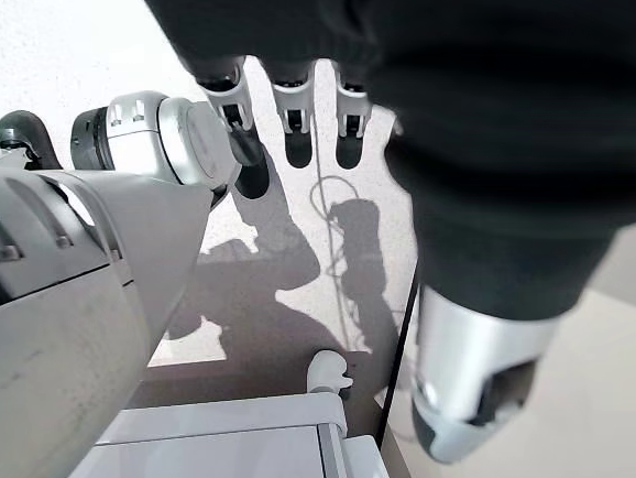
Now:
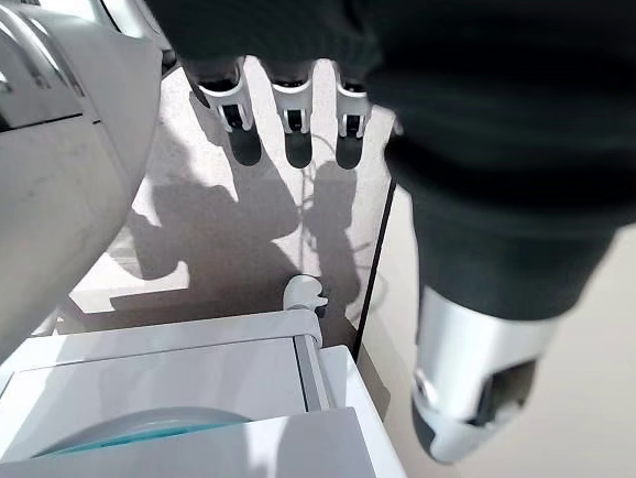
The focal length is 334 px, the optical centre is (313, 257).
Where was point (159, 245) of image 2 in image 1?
[189, 319]
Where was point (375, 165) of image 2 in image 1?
[401, 247]
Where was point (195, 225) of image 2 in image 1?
[225, 300]
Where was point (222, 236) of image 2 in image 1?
[250, 311]
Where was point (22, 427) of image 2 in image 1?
out of view
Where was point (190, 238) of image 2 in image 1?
[219, 313]
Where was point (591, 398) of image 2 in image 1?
out of view
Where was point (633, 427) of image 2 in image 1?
out of view
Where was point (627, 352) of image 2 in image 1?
out of view
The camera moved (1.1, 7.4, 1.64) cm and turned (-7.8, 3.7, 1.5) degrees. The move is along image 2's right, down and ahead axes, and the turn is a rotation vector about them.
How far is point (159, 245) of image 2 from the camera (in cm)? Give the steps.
Match in image 1: (189, 319)
Lens distortion: small
Corrected for the turn = (189, 319) rotated by (7.8, -3.7, -1.5) degrees = (167, 277)
Parallax in y = 277 - 245 = 32 px
Pixels from centre = 277 - 257 = 20 px
Depth = (focal length * move down - pixels from centre * move ahead) / parallax = (334 * 7.4 - 20 * 1.64) / 32 = (2471.6 - 32.8) / 32 = 2438.8 / 32 = 76.2 cm
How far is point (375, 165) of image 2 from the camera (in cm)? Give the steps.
Match in image 1: (401, 247)
Lens distortion: small
Corrected for the turn = (401, 247) rotated by (7.8, -3.7, -1.5) degrees = (378, 199)
Parallax in y = 199 - 165 = 34 px
Pixels from centre = 199 - 257 = -58 px
Depth = (focal length * move down - pixels from centre * move ahead) / parallax = (334 * 7.4 - (-58) * 1.64) / 34 = (2471.6 - (-95.12)) / 34 = 2566.72 / 34 = 75.5 cm
